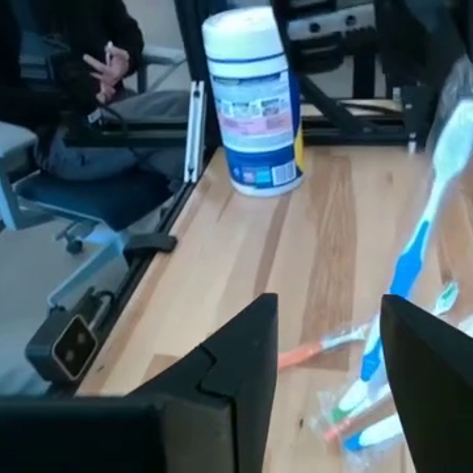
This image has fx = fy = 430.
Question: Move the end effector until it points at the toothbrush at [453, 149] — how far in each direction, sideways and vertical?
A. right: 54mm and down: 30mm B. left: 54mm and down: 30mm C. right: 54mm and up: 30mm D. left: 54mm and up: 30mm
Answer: C

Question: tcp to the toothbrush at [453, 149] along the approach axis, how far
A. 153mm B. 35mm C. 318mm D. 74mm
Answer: D

